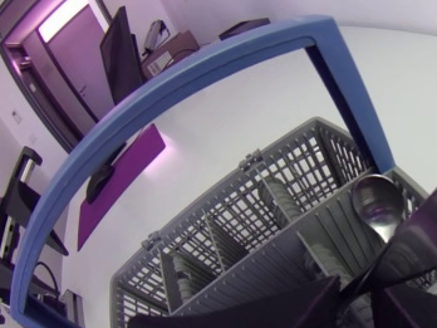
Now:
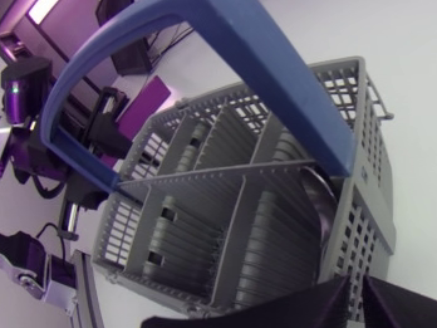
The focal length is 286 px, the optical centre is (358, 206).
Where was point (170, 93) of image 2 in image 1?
[164, 146]
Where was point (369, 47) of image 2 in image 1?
hidden
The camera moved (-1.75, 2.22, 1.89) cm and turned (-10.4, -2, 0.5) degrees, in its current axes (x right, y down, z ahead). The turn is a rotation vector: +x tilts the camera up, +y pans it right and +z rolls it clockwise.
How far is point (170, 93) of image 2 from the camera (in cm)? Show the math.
Match in image 1: (164, 146)
Lens distortion: too large to triangulate
Depth ≈ 48.7 cm
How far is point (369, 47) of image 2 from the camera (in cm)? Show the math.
Match in image 1: hidden, so can't triangulate
Depth ≈ 34.3 cm
